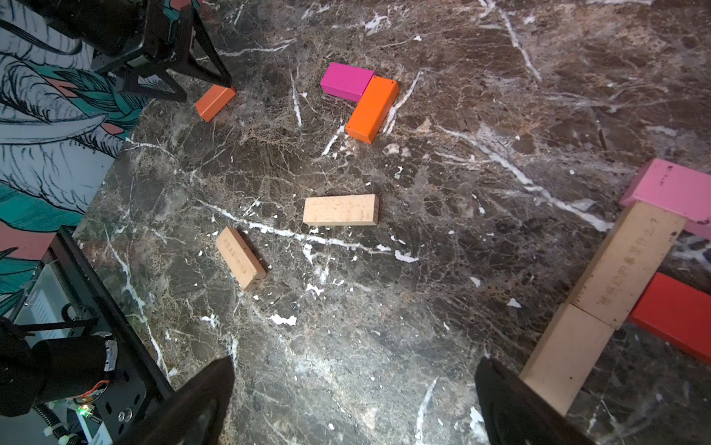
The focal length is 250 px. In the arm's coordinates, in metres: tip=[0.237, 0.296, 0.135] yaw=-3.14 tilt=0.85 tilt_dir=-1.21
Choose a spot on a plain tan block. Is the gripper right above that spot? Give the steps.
Plain tan block: at (243, 263)
Spot straight below the gripper: (409, 342)
Error right in the picture ~ -0.171 m
Error up in the picture ~ 0.068 m
Picture right, in the arm's axes = (cos(yaw), sin(yaw)) = (cos(-3.14), sin(-3.14)) = (-1.000, -0.002)
Picture up, in the arm's axes = (-sin(yaw), cos(yaw)) = (0.002, -1.000)
Move = error right * picture right + error up * picture up = -0.171 * (-1.000, -0.002) + 0.068 * (0.002, -1.000) = (0.171, -0.068) m
New position = tip + move = (0.237, 0.296) + (0.171, -0.068) = (0.408, 0.228) m
Length of the move = sqrt(0.171**2 + (-0.068)**2) = 0.184 m
Lined up (within 0.02 m)? 0.184 >= 0.02, so no
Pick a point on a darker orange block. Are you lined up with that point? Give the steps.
Darker orange block: at (381, 91)
Spot straight below the gripper: (409, 342)
Error right in the picture ~ -0.010 m
Error up in the picture ~ 0.221 m
Picture right, in the arm's axes = (cos(yaw), sin(yaw)) = (cos(-3.14), sin(-3.14)) = (-1.000, -0.002)
Picture up, in the arm's axes = (-sin(yaw), cos(yaw)) = (0.002, -1.000)
Move = error right * picture right + error up * picture up = -0.010 * (-1.000, -0.002) + 0.221 * (0.002, -1.000) = (0.010, -0.221) m
New position = tip + move = (0.237, 0.296) + (0.010, -0.221) = (0.247, 0.075) m
Length of the move = sqrt(0.010**2 + (-0.221)**2) = 0.221 m
Lined up (within 0.02 m)? 0.221 >= 0.02, so no
